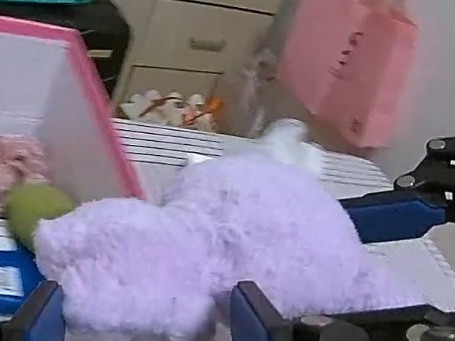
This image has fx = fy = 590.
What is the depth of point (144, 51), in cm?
138.5
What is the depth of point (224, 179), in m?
0.186
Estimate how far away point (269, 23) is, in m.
1.461
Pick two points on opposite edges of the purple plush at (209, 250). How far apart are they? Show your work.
Real size ≈ 9.8 cm
Opposite edges: (49, 278), (353, 225)
Apparent size = √((353 − 49)² + (278 − 225)²) = 309 px
